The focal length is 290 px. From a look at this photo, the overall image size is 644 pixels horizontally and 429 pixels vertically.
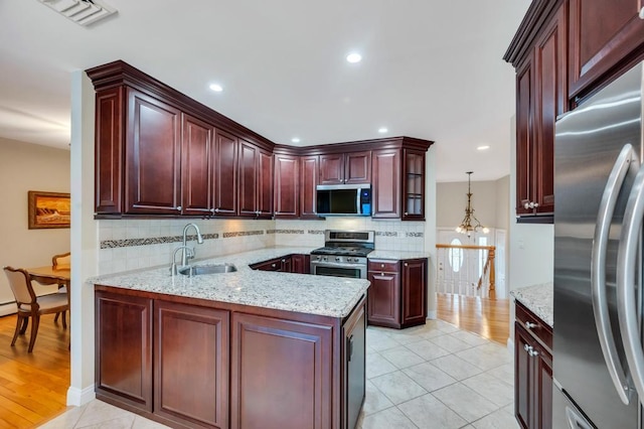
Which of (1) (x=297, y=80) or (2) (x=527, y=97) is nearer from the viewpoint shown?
(2) (x=527, y=97)

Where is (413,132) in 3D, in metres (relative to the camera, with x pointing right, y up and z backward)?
(1.15, 1.04, -3.68)

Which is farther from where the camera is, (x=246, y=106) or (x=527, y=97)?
(x=246, y=106)

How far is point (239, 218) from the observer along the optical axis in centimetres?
356

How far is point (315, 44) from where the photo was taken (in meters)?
1.84

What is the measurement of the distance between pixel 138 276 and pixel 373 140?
315 centimetres

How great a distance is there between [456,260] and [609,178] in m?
6.60

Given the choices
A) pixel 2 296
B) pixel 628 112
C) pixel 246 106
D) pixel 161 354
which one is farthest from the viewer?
pixel 2 296

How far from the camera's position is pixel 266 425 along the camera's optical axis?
1.66 m

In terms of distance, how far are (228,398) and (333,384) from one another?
0.71 metres

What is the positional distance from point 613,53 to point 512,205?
2575 millimetres

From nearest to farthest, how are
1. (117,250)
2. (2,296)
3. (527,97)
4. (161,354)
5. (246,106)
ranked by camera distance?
(527,97), (161,354), (117,250), (246,106), (2,296)

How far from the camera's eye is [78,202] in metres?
2.17

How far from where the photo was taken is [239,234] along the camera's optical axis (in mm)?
4191

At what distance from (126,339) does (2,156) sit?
4.20 metres

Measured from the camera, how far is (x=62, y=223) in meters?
4.91

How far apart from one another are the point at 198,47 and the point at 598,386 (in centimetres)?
249

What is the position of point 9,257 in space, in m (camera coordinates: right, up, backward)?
(-4.57, -0.63, -4.26)

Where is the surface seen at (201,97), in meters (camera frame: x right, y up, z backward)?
(-1.09, 1.06, -2.64)

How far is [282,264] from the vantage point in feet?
13.2

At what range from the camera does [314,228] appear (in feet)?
15.6

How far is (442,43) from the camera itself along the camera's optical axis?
1.81 m

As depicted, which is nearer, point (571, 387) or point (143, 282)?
point (571, 387)
